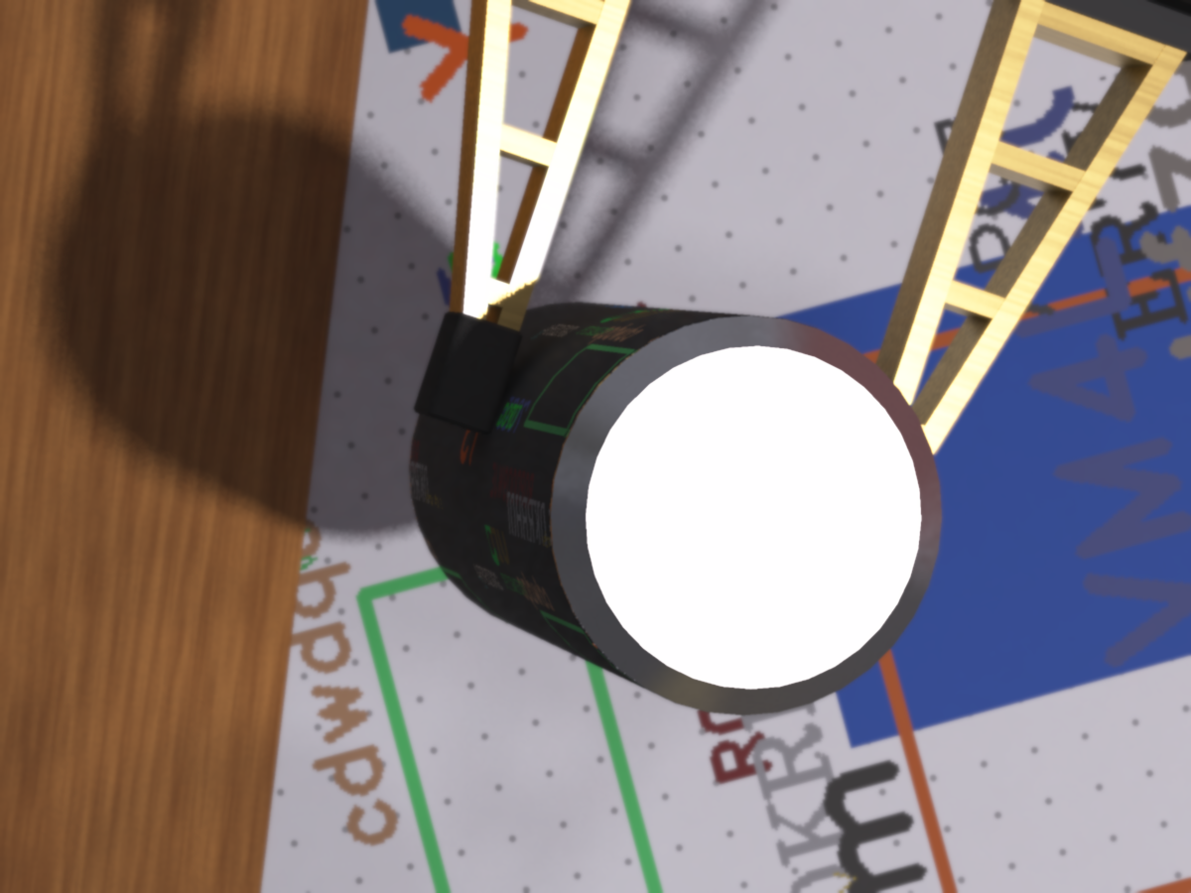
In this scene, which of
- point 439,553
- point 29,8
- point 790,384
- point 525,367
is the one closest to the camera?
point 790,384

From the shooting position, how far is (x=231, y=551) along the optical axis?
34.88 inches

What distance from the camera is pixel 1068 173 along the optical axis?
2.277 ft

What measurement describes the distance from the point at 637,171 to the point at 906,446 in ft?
0.89

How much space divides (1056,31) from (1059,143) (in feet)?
0.67

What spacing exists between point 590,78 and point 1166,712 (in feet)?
0.84

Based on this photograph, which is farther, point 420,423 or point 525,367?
point 420,423

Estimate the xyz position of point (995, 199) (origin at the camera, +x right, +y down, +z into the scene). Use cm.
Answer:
(7.5, -4.6, 89.4)

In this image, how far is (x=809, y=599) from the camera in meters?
0.63

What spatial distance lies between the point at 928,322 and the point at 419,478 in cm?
9.2

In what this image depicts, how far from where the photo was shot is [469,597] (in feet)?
2.44

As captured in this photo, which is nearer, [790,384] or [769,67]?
[790,384]

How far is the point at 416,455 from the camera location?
742 millimetres

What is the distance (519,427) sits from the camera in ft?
2.17

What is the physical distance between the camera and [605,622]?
0.62 m

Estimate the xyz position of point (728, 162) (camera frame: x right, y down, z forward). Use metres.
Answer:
(0.025, -0.053, 0.893)

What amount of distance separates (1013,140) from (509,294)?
23.6 centimetres

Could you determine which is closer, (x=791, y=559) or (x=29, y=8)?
(x=791, y=559)

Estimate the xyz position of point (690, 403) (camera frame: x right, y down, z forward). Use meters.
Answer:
(0.012, -0.006, 0.624)

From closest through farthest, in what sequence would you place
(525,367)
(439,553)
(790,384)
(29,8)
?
(790,384), (525,367), (439,553), (29,8)

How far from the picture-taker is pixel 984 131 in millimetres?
691

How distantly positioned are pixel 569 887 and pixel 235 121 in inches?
6.13

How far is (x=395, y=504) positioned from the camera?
0.89 meters
